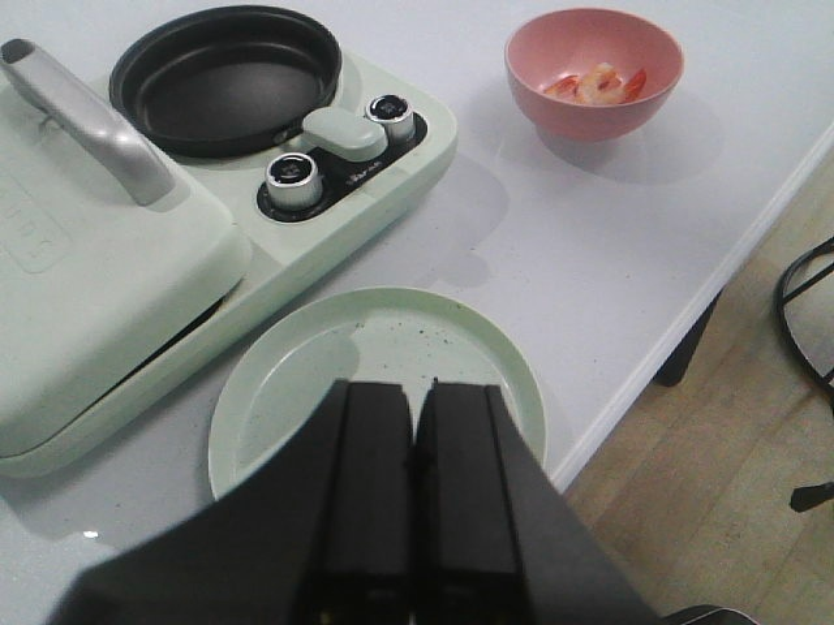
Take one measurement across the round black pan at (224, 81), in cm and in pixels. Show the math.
Real span ≈ 16.1 cm
Opposite edges: (111, 97), (340, 67)
Span in the image = sqrt((340 - 111)^2 + (97 - 67)^2) = 231 px
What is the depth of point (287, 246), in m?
0.383
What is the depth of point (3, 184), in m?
0.354
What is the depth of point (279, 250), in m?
0.382
